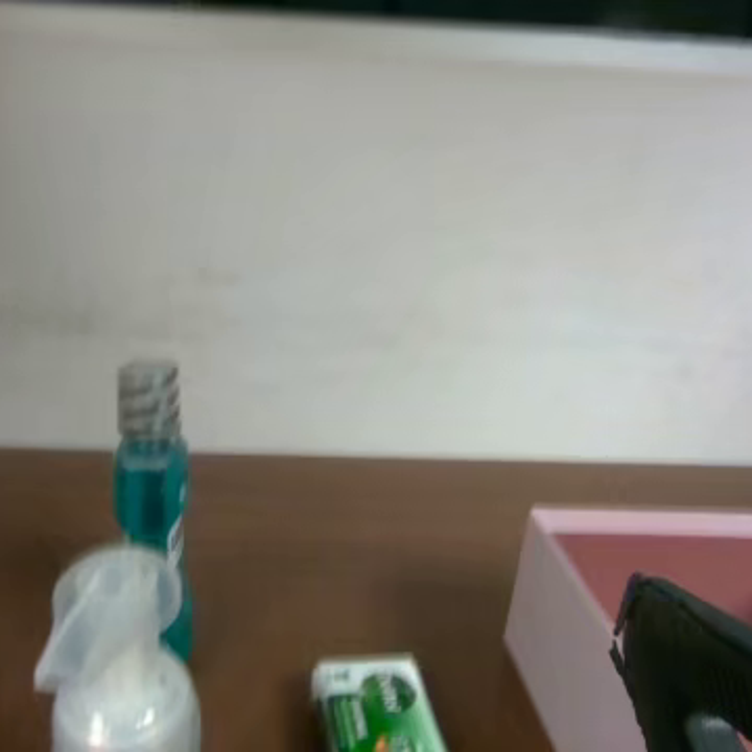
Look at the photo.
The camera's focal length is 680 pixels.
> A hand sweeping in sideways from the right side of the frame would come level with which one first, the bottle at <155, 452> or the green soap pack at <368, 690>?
The green soap pack.
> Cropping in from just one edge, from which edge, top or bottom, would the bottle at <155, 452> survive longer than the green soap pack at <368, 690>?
Bottom.
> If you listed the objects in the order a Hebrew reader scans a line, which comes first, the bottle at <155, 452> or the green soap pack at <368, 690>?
The green soap pack.
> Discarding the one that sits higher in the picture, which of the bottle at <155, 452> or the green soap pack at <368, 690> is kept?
The green soap pack.
